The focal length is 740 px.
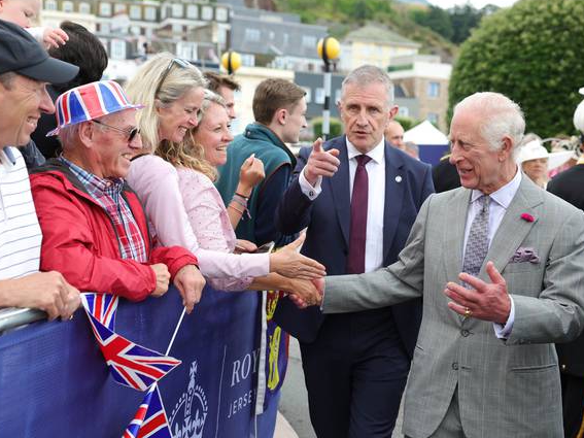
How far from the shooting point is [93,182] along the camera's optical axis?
2925 mm

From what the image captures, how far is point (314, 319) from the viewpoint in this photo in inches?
163

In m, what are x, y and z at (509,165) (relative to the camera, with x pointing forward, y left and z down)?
(3.38, -0.99, -0.24)

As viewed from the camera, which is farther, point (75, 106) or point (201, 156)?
point (201, 156)

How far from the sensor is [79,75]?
3.92 meters

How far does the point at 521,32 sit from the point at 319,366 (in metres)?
37.6

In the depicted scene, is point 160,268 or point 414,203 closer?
point 160,268

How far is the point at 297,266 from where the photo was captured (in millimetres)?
3560

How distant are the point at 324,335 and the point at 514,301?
1.41 m

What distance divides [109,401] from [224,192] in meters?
2.73

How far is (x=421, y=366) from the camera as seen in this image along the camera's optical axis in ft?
11.2

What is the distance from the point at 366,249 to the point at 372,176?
43 cm

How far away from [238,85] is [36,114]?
342cm

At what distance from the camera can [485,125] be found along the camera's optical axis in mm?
3314

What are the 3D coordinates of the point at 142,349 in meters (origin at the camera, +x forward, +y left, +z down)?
(2.52, 0.51, 0.44)

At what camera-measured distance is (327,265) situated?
4133 mm

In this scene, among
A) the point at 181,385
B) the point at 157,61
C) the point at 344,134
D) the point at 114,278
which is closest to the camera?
the point at 114,278

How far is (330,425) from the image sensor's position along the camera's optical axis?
14.1 ft

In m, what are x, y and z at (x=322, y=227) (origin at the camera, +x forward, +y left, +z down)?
(4.17, -0.17, 0.05)

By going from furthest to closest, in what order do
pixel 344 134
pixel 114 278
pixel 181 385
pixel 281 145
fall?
pixel 281 145, pixel 344 134, pixel 181 385, pixel 114 278

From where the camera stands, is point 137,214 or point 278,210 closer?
point 137,214

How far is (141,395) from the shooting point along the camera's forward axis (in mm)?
2847

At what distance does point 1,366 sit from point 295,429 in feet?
13.6
